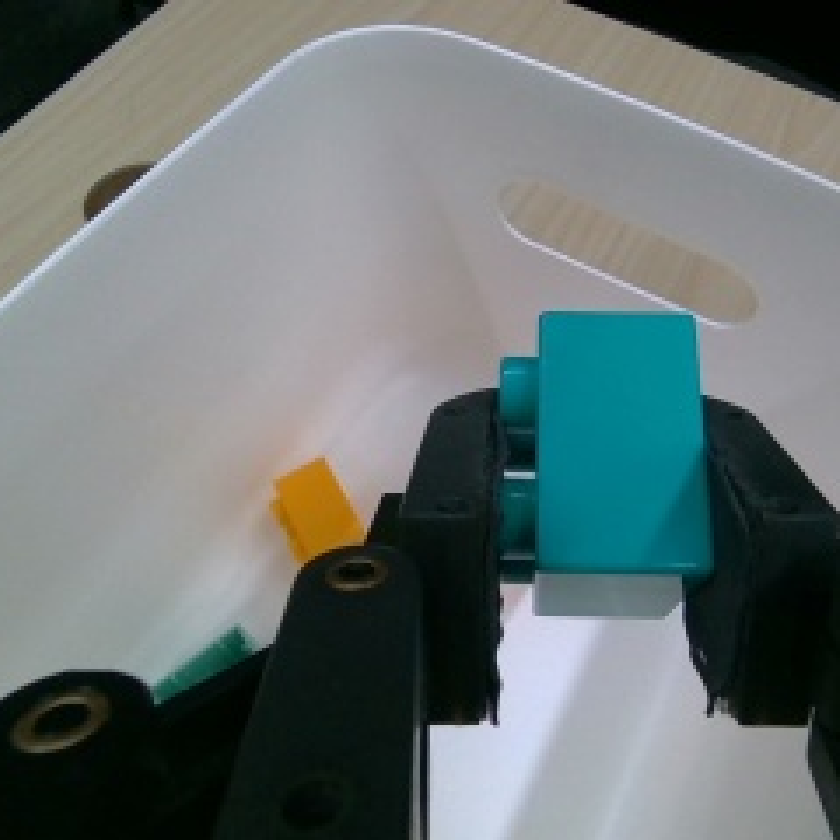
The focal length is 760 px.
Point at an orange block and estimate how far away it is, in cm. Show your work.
Location: (309, 505)
Endpoints: (284, 528), (347, 497)
Size in the image = √((347 - 284)² + (528 - 497)²) = 70 px
Physical size ≈ 2.2 cm
Distance from the camera = focal length × physical size / size in the image = 760 × 2.2 / 70 = 23.9 cm
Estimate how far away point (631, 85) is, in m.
0.42
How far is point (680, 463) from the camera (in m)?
0.09
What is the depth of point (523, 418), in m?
0.10
